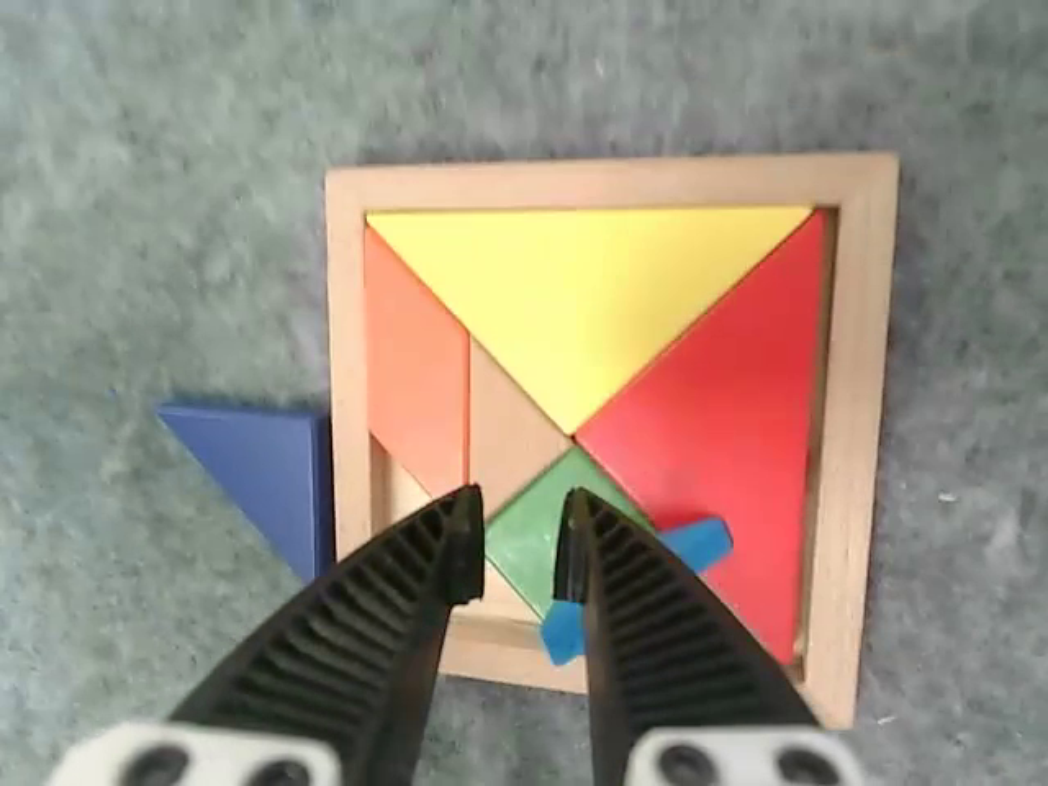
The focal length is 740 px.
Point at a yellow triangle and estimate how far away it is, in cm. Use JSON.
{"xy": [583, 287], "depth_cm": 17.0}
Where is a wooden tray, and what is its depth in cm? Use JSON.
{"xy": [852, 410], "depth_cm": 15.9}
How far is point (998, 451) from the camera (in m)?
0.16
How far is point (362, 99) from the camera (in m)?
0.18
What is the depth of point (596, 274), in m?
0.17
